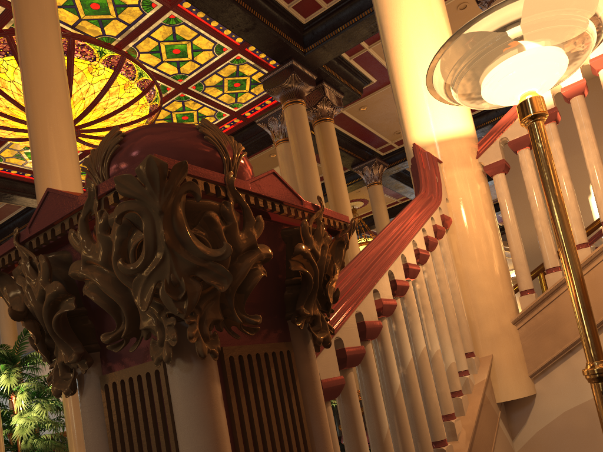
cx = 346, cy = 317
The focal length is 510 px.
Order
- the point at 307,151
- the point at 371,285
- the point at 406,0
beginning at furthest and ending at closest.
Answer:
the point at 307,151 > the point at 406,0 > the point at 371,285

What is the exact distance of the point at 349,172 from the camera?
12887mm

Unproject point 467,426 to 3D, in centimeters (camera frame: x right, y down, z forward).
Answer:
(46, 40, 185)

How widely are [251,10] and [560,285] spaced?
6.14m

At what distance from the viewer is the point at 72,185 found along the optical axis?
418cm

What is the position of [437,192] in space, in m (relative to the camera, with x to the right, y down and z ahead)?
(0.41, -0.55, 2.24)

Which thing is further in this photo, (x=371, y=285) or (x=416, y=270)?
(x=416, y=270)

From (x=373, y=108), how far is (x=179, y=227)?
33.7ft

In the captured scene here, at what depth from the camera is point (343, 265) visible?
3.30 feet

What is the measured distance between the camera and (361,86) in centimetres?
900

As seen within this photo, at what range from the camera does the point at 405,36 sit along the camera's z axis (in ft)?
8.07

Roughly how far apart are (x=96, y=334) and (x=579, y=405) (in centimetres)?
202

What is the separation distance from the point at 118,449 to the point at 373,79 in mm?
9404

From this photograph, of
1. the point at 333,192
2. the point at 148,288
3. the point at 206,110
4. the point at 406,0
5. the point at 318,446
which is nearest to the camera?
the point at 148,288

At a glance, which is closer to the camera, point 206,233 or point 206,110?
point 206,233

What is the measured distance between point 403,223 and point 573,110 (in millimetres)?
1002

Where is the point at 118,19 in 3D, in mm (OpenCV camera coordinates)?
(-2901, -3797, 6533)

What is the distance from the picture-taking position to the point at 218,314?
73 centimetres

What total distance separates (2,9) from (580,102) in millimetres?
6885

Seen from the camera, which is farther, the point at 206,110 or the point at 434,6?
the point at 206,110

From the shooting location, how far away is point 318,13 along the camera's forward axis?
23.5 ft

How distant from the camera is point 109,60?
6.97 meters

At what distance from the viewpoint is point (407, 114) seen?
97.5 inches
